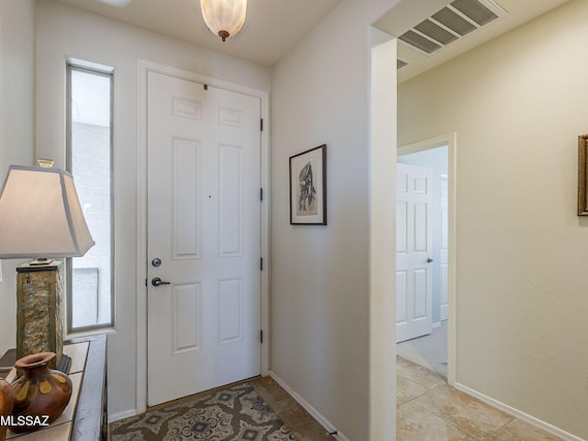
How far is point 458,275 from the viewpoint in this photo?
236cm

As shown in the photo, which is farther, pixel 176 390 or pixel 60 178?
pixel 176 390

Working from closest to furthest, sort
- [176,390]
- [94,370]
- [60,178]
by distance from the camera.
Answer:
[60,178], [94,370], [176,390]

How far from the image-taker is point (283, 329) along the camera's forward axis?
2.34 m

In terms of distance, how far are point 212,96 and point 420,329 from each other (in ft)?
10.8

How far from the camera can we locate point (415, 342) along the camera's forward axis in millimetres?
3246

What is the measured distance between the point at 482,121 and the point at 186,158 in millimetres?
2252

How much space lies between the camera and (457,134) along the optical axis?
2363mm

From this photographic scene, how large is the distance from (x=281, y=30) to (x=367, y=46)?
772 mm

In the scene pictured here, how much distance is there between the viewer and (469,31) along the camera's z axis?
2038mm

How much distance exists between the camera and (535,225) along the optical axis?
6.37 feet

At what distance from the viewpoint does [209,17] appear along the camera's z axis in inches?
44.0

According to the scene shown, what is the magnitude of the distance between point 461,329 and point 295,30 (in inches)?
103

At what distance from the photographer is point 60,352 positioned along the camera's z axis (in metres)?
1.06

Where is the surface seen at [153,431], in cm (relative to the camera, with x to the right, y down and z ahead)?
(-88, 132, 178)

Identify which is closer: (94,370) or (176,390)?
(94,370)

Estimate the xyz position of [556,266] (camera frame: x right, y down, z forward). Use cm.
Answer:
(165, 29, 185)

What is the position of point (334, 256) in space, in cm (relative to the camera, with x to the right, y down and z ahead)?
(25, 23, 183)

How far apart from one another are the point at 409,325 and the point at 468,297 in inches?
45.4

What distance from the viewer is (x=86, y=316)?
1857 mm

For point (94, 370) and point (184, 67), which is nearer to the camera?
point (94, 370)

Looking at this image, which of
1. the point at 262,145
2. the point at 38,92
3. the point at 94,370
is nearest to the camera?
the point at 94,370

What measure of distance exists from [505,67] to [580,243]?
129 centimetres
